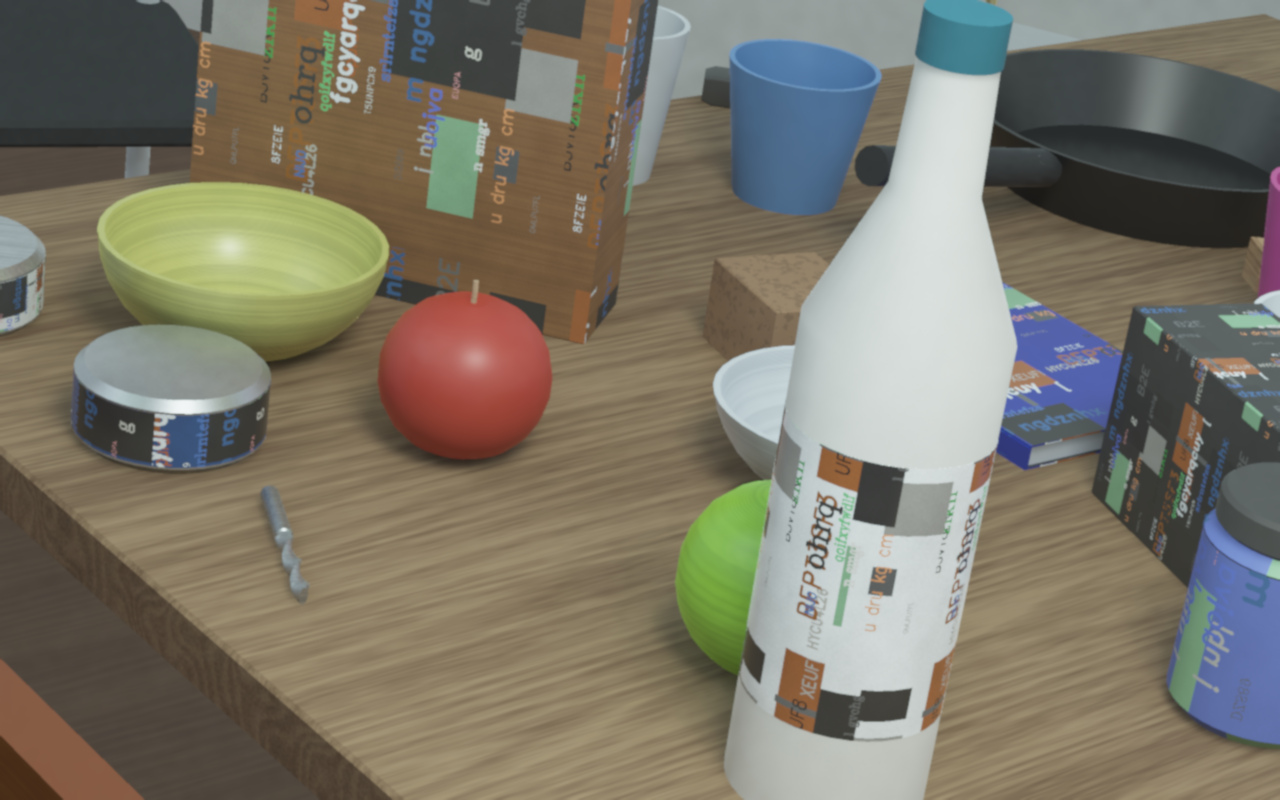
Is the can located at [170, 399] small enough across to fit a 0.05 m opening?
=> No.
Where along the depth axis is the pan, counting from the camera, in metres?
=> The pan sits about 1.8 m away.
Camera distance of the can located at [170, 399], in metres?
=> About 1.2 m from the camera.
Compare the bottle with the cup located at [796, 124]: which one is closer to the camera?
=> The bottle is closer to the camera.
